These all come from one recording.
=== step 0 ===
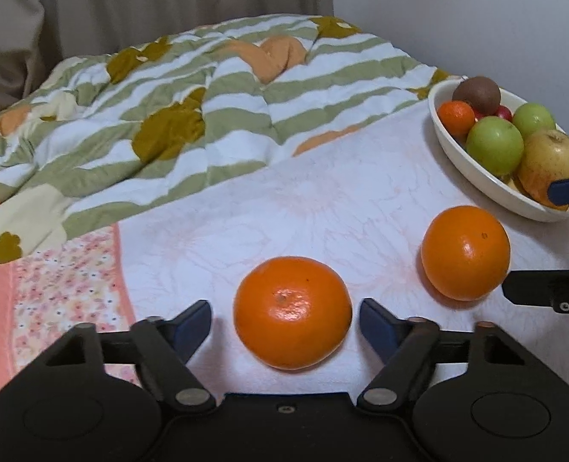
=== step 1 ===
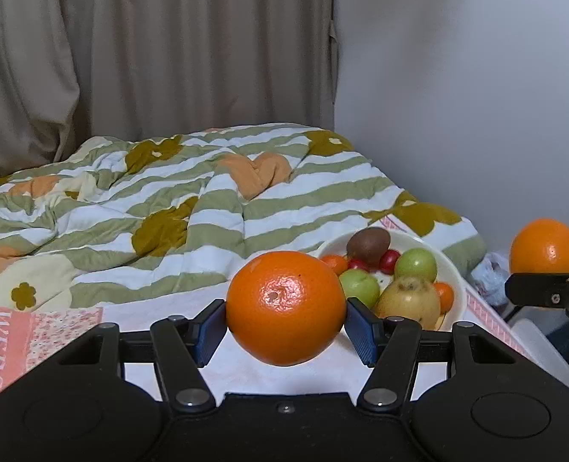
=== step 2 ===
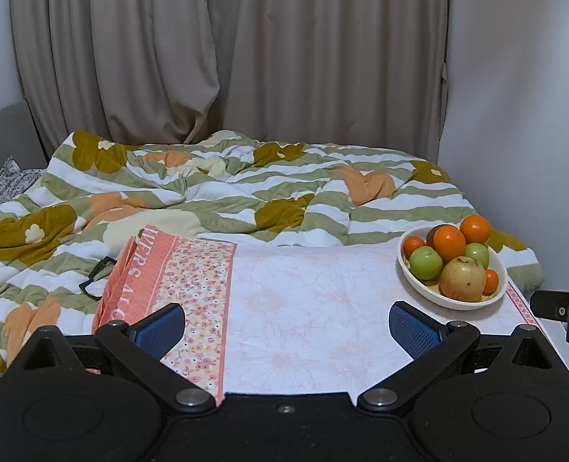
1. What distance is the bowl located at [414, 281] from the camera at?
About 42.2cm.
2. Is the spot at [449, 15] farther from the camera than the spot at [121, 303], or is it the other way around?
The spot at [449, 15].
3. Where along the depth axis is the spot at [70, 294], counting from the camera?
About 65.7cm.
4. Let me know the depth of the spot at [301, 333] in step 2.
About 39.2cm.
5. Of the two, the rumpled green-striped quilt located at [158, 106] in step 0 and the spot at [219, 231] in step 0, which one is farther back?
The rumpled green-striped quilt located at [158, 106] in step 0.
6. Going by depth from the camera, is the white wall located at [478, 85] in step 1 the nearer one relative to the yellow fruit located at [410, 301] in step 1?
No.
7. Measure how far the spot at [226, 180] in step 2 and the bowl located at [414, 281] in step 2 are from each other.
About 86.5cm.
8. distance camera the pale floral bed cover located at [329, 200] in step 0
About 22.8cm.
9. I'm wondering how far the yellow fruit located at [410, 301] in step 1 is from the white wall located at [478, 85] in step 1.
About 75.1cm.
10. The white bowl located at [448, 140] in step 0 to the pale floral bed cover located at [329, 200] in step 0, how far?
About 11.0cm.
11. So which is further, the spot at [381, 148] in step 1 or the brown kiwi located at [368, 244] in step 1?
The spot at [381, 148] in step 1.
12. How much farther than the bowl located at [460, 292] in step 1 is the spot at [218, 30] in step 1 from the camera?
About 75.4cm.
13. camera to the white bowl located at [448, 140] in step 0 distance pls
About 22.2cm.
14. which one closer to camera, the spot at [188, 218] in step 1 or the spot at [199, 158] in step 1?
The spot at [188, 218] in step 1.
